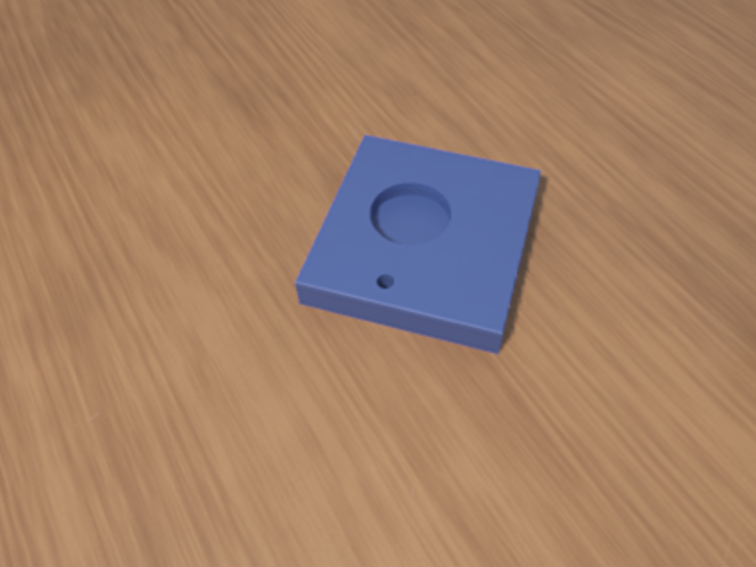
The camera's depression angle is 55 deg.
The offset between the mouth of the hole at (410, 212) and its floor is 0.3 inches.
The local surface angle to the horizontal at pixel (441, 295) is 0 deg.
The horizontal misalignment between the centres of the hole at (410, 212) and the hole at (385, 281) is 1.2 inches.
